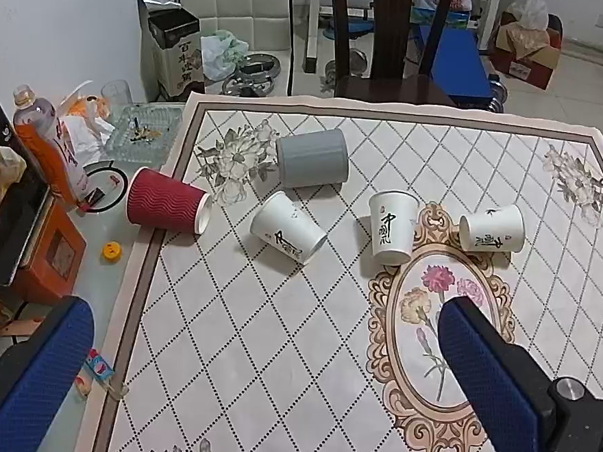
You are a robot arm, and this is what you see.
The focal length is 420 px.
If the image is given a quarter turn counterclockwise, would the bottle at x=37, y=124 end up below or above the white paper cup at x=284, y=226?
below
Which of the grey cup at x=314, y=158 or the white paper cup at x=284, y=226 has the larger y coordinate if y increases upward in the image?
the grey cup
After turning the image 90 degrees counterclockwise, is the white paper cup at x=284, y=226 above or below the bottle at x=37, y=124?
above
If you guide a person facing the camera toward the red ribbed cup at x=158, y=201 by clock directions, with 12 straight ahead, is it closer to 3 o'clock or 9 o'clock?
3 o'clock
